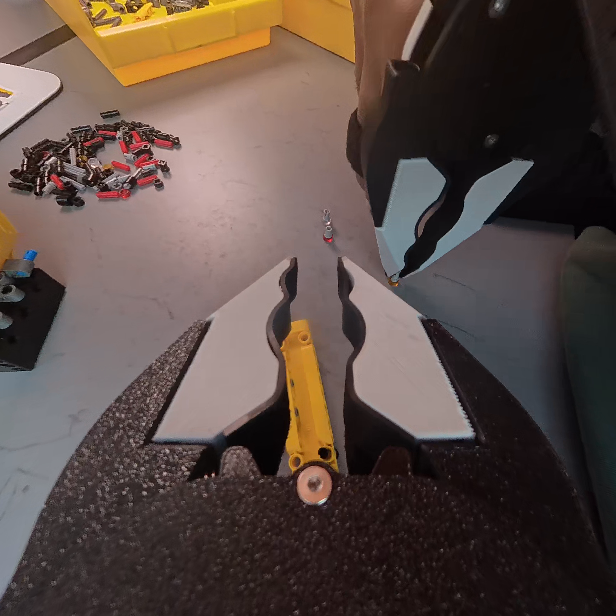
1. Depth reading at the spot at (24, 486)? Use inches. Number only.
6.4
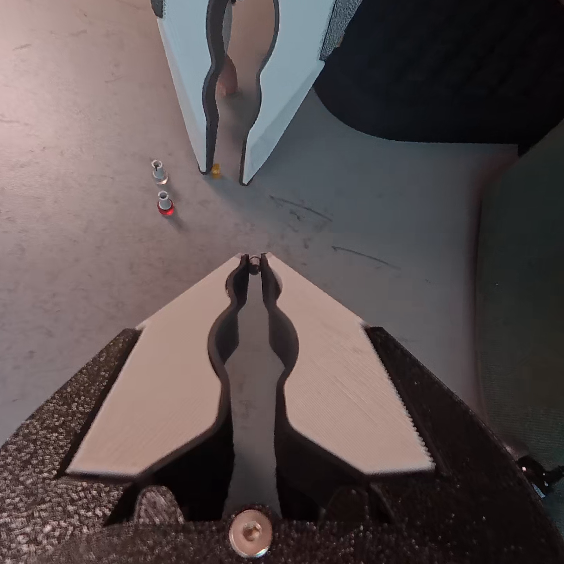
2. Depth reading at the spot at (474, 446)? Use inches. Number only.
2.7
